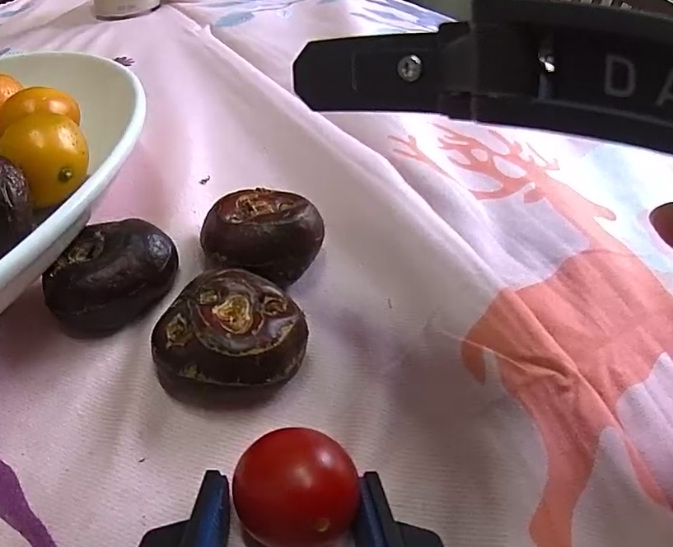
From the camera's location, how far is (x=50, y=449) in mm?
118

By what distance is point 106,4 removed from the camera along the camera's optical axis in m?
0.393

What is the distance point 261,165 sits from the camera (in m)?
0.223

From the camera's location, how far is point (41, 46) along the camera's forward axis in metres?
0.348

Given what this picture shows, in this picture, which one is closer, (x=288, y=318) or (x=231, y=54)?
(x=288, y=318)

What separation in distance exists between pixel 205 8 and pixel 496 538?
17.86 inches

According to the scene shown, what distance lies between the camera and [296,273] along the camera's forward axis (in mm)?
167

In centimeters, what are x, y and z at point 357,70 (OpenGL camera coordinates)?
(0.5, 4.7, -11.0)

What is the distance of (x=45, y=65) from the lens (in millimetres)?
234

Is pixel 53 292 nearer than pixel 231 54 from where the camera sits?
Yes

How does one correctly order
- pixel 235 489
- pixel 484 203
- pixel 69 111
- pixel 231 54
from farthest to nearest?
pixel 231 54, pixel 484 203, pixel 69 111, pixel 235 489

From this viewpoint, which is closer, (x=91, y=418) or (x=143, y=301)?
(x=91, y=418)

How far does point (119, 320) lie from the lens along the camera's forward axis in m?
0.146

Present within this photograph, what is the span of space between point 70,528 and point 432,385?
0.107 meters

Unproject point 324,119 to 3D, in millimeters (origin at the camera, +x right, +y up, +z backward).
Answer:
(-5, 78, -248)

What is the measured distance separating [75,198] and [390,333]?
10.3 cm

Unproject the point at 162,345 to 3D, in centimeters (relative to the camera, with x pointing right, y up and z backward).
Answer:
(-4.6, -1.8, -12.9)

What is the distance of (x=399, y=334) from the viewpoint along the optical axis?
0.156 metres

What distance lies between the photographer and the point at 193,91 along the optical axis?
0.903 feet

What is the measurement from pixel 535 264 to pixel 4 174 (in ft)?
0.634

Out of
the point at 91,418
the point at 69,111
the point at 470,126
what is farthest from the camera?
the point at 470,126

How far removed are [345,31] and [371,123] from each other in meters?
0.144

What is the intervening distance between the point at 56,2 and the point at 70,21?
95 mm
